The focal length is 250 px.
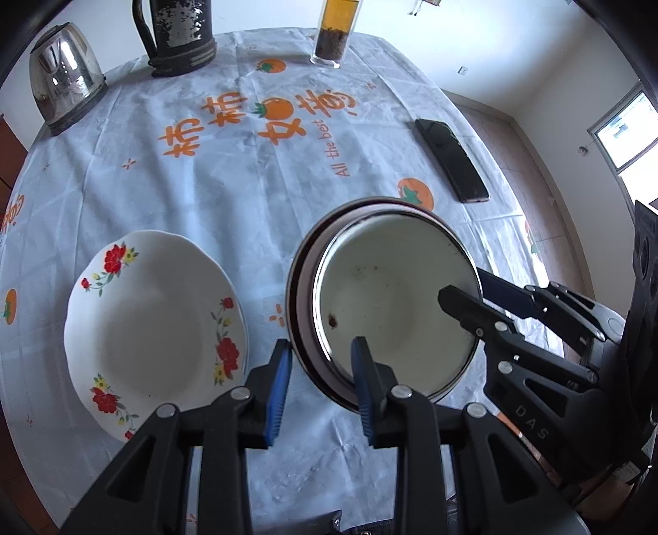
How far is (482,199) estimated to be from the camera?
305mm

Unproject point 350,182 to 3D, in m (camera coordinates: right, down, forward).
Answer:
(0.032, -0.111, 0.267)

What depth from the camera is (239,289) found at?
0.215 meters

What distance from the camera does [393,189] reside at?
0.277m

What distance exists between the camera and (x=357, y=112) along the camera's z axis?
1.008 ft

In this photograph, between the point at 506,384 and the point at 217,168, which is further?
the point at 217,168

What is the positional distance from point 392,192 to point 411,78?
366 millimetres

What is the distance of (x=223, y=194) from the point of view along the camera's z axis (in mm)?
235

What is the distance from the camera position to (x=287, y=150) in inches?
10.41

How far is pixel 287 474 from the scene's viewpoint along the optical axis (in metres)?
0.178

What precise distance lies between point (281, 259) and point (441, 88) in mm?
2591

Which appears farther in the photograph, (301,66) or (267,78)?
(301,66)

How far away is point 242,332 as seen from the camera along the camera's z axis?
0.539ft

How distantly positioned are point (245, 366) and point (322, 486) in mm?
147

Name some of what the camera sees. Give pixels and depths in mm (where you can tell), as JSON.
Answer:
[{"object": "tablecloth", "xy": [230, 184], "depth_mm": 239}, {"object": "window", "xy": [625, 131]}]

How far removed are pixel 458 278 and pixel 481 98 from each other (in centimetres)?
300.9

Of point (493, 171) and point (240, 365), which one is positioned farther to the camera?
point (493, 171)

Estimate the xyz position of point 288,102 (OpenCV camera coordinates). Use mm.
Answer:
(-47, -254, 289)
